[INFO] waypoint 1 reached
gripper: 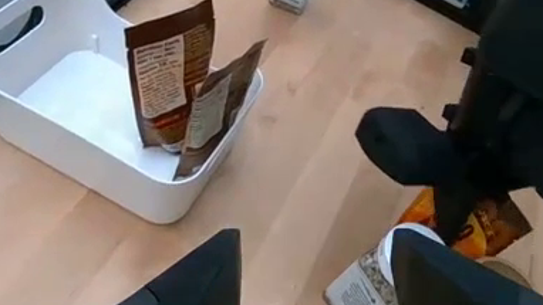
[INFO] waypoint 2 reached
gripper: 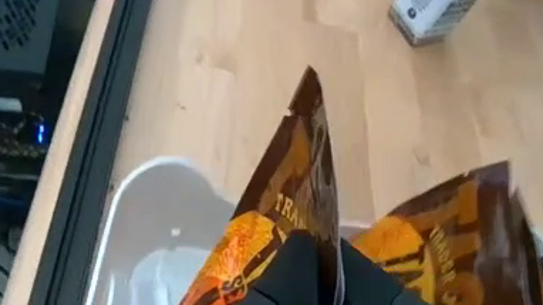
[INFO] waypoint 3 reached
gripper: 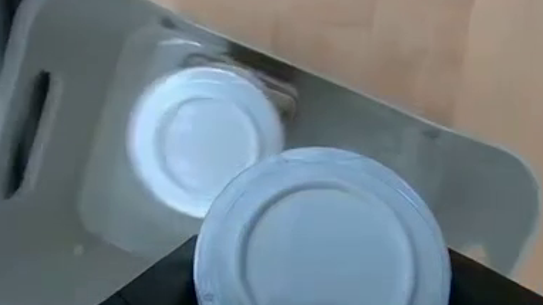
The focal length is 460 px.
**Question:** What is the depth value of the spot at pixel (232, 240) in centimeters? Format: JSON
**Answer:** {"estimate_cm": 7.6}

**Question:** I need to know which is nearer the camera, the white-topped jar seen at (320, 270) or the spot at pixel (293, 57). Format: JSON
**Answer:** {"estimate": "white-topped jar seen at (320, 270)"}

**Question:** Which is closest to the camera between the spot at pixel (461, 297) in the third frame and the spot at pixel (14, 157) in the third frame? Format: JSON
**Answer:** {"estimate": "spot at pixel (461, 297) in the third frame"}

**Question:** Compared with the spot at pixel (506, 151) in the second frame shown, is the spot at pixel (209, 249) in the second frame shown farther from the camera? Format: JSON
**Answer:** {"estimate": false}

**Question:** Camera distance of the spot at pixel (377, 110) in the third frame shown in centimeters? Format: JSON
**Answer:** {"estimate_cm": 23.5}

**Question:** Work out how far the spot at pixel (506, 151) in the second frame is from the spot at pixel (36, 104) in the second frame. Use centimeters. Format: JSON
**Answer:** {"estimate_cm": 57.3}

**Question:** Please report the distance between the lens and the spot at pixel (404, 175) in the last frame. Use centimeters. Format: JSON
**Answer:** {"estimate_cm": 24.1}

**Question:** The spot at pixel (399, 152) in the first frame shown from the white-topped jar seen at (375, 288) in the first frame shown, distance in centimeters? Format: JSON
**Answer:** {"estimate_cm": 9.3}

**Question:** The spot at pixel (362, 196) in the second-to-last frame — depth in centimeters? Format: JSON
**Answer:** {"estimate_cm": 28.9}

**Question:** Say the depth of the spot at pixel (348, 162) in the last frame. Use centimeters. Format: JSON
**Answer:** {"estimate_cm": 8.2}

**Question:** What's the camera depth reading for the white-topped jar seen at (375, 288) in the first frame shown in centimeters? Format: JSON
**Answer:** {"estimate_cm": 30.0}

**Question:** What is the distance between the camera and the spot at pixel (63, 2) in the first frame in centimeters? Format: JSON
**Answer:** {"estimate_cm": 39.4}

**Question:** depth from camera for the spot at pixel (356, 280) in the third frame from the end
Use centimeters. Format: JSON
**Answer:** {"estimate_cm": 31.8}

